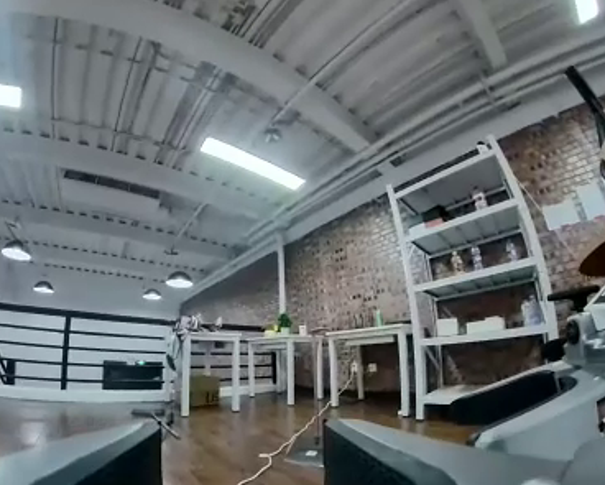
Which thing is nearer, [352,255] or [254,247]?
[352,255]

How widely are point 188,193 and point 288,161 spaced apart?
55.56 inches

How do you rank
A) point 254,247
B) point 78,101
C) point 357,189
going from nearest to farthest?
point 78,101 → point 357,189 → point 254,247

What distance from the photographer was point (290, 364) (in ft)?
7.895

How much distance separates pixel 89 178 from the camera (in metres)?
2.674

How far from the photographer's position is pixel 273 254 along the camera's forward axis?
14.920 feet

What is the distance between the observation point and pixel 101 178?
2805mm

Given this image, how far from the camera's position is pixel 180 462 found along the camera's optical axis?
0.764 metres

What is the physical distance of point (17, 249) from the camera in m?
2.237

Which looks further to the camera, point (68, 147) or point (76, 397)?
point (68, 147)

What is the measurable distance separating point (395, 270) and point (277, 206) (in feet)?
7.513

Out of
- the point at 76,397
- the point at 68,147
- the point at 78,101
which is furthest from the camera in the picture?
the point at 68,147

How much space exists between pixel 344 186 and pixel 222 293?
12.468 ft

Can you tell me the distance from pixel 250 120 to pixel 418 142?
1.827 m

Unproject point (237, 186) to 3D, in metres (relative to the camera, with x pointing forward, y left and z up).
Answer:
(3.758, 0.959, 0.877)

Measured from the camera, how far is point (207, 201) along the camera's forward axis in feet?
11.098

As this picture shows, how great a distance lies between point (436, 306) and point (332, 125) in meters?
2.023

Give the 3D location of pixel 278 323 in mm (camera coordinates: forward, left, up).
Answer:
(2868, 267, -960)

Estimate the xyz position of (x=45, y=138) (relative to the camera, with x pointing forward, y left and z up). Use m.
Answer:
(1.966, 2.860, 1.458)

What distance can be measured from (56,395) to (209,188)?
3232 millimetres

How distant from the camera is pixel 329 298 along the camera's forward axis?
11.017ft

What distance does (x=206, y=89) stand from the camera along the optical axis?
7.389ft

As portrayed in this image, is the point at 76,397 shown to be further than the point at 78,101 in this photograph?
No
